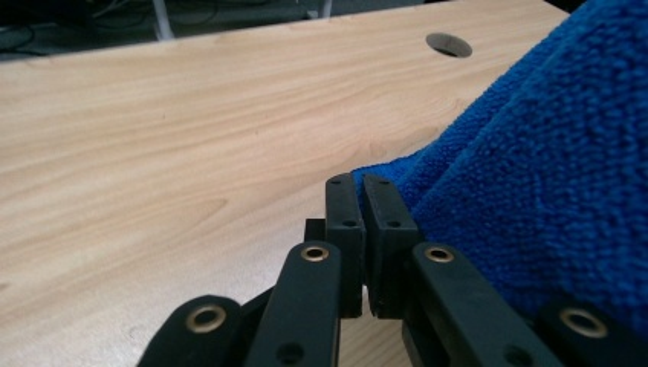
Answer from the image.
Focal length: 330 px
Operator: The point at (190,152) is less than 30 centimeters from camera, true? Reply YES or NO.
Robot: YES
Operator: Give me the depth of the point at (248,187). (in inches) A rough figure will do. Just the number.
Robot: 8
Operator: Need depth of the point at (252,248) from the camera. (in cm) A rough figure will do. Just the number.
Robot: 17
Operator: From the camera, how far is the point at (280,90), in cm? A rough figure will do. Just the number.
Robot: 25
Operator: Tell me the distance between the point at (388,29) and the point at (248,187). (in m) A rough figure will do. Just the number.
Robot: 0.25
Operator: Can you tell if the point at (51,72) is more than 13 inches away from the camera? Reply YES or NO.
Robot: NO
